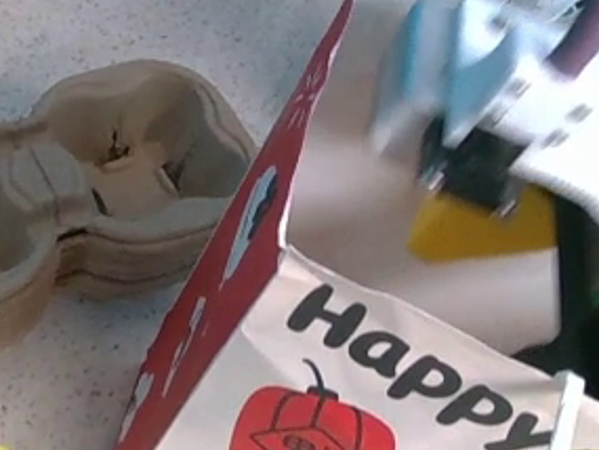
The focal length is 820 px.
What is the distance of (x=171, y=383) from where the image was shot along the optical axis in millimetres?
259

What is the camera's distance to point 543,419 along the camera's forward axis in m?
0.19

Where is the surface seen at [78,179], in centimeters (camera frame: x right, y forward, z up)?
(-10.1, 37.0, 2.1)

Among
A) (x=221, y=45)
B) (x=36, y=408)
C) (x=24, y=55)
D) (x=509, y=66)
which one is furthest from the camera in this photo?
(x=221, y=45)

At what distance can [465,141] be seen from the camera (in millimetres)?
181

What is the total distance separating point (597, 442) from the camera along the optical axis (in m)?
0.18

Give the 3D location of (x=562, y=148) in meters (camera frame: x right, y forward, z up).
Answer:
(0.059, 0.184, 0.017)

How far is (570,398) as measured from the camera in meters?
0.17

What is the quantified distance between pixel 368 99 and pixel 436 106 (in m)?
0.08

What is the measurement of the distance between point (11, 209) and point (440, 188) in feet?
0.75

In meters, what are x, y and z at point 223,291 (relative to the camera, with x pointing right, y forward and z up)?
(-0.021, 0.229, -0.018)

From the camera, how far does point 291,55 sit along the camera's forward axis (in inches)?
24.45

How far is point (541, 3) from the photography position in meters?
0.41

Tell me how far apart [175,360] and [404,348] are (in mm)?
114

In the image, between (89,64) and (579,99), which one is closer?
(579,99)

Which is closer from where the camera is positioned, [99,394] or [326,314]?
[326,314]

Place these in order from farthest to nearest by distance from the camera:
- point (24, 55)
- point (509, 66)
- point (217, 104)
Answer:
point (24, 55) > point (217, 104) > point (509, 66)

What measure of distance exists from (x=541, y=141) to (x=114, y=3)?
0.47m

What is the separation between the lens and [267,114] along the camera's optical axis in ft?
1.89

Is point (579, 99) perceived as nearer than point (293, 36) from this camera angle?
Yes

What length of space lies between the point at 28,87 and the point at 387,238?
1.030 feet

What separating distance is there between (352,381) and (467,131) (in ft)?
0.21

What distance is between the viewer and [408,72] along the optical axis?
0.603ft
